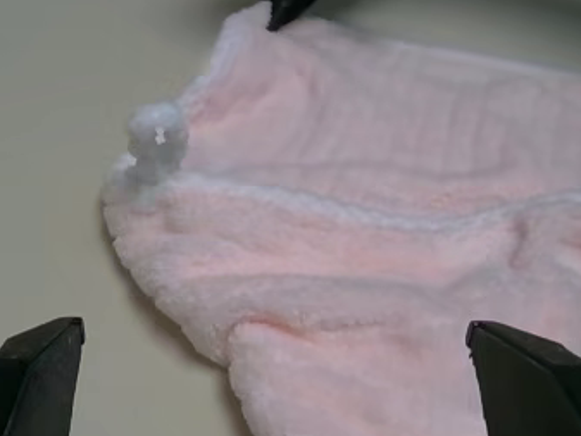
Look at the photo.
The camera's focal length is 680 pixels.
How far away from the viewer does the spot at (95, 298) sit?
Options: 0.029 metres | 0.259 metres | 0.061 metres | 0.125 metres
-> 0.259 metres
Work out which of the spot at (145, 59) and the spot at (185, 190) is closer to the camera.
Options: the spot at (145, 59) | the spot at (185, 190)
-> the spot at (185, 190)
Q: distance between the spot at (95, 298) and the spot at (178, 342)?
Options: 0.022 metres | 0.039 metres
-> 0.039 metres
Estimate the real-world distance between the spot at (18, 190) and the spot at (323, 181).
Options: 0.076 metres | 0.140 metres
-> 0.140 metres
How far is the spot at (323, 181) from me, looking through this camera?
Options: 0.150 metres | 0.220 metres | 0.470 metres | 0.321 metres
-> 0.321 metres
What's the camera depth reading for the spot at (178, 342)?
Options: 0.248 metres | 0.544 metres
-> 0.248 metres
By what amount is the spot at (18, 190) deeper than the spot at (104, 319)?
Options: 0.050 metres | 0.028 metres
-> 0.050 metres
